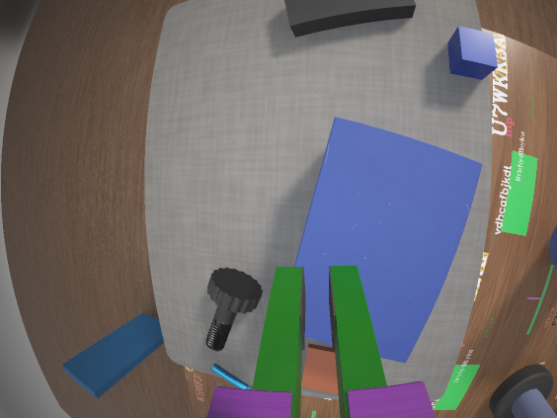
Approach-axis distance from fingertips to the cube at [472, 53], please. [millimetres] 82 millimetres
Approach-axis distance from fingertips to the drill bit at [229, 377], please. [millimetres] 60 millimetres
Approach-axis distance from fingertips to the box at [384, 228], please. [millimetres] 37 millimetres
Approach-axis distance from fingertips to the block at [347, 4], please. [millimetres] 121 millimetres
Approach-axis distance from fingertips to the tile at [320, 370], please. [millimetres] 53 millimetres
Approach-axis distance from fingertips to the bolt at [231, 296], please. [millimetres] 50 millimetres
